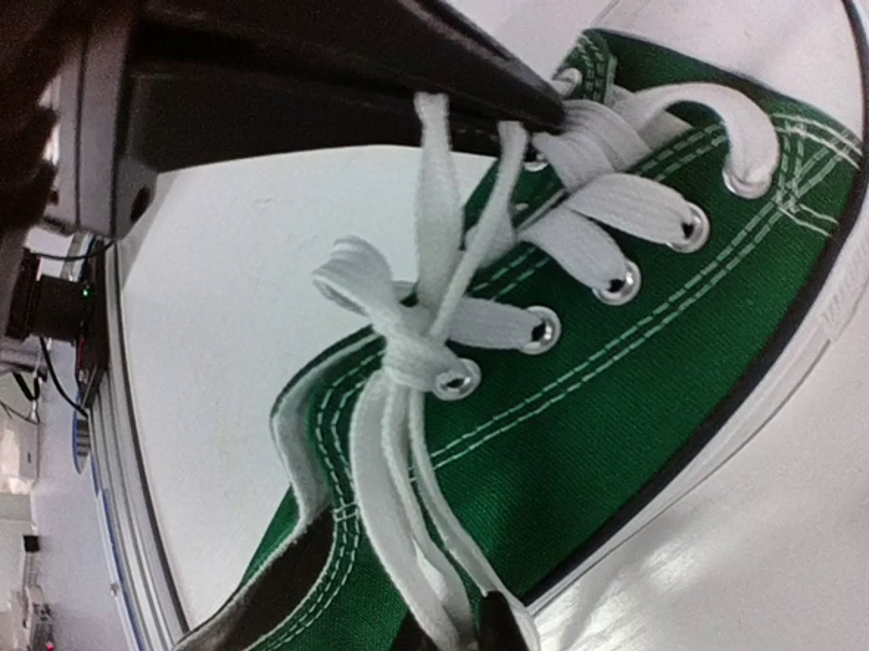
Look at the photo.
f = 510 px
Operator: Give the end-effector-frame move to the knot at (355, 279), all three parts.
Options: left: 0.02 metres, down: 0.06 metres, forward: 0.02 metres | left: 0.02 metres, up: 0.06 metres, forward: 0.02 metres
Robot: left: 0.02 metres, up: 0.06 metres, forward: 0.02 metres
Operator: Relative to my fingertips, how far to the side is the green shoe at (629, 330)?
Options: left: 0.03 metres | right: 0.03 metres
Robot: right: 0.03 metres
Operator: Depth of the green shoe at (629, 330) from the viewer?
Options: 0.09 metres | 0.06 metres
Robot: 0.09 metres
